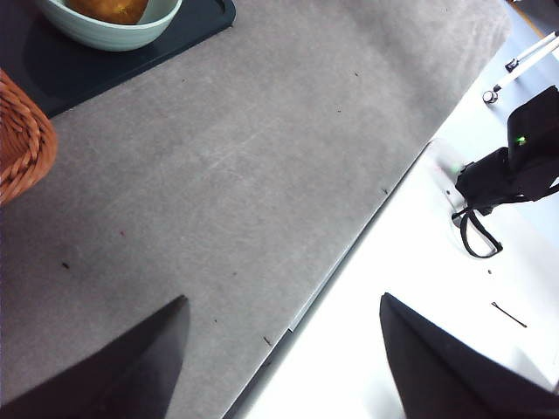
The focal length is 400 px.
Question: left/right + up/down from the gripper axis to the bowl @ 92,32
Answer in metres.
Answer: left by 0.149 and up by 0.091

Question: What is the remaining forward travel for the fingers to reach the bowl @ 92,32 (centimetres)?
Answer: 22.7

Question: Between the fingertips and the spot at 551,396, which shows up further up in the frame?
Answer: the fingertips

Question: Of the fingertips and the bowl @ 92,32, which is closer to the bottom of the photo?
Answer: the fingertips

